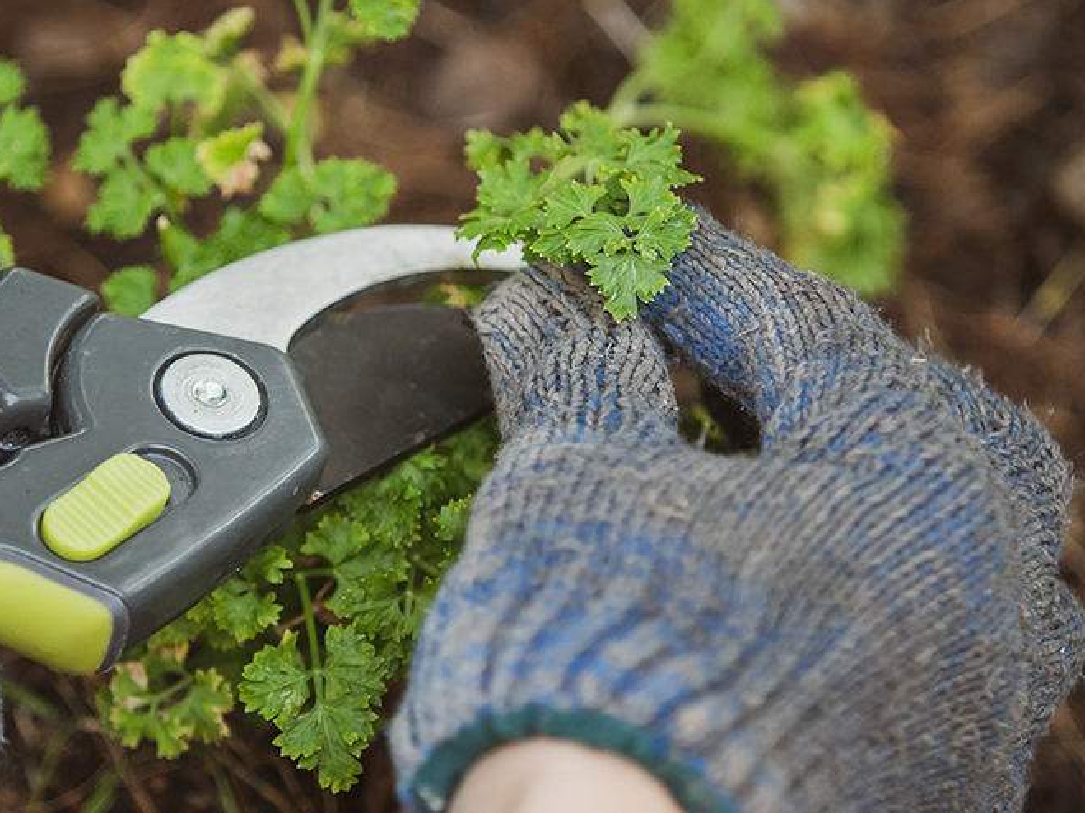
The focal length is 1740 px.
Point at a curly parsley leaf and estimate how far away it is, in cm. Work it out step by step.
Location: (585, 201)
Edge pixels: (466, 158), (690, 236)
Size in pixels = sqrt((690 - 466)^2 + (236 - 158)^2) = 237 px
True size ≈ 4.1 cm
Depth = focal length * true size / size in pixels = 1740 * 4.1 / 237 = 30.1 cm
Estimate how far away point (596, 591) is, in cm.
25.5
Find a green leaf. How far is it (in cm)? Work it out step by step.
Location: (335, 708)
Edge pixels: (320, 782), (354, 632)
Size in pixels = sqrt((354 - 320)^2 + (782 - 632)^2) = 154 px
True size ≈ 2.8 cm
Depth = focal length * true size / size in pixels = 1740 * 2.8 / 154 = 31.6 cm
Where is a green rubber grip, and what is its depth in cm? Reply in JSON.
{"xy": [18, 609], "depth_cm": 27.5}
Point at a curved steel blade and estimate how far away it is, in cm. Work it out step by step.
Location: (316, 280)
Edge pixels: (144, 316), (517, 249)
Size in pixels = sqrt((517 - 144)^2 + (316 - 249)^2) = 379 px
True size ≈ 7.1 cm
Depth = focal length * true size / size in pixels = 1740 * 7.1 / 379 = 32.6 cm
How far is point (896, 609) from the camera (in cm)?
27.2
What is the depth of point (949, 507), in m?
0.28
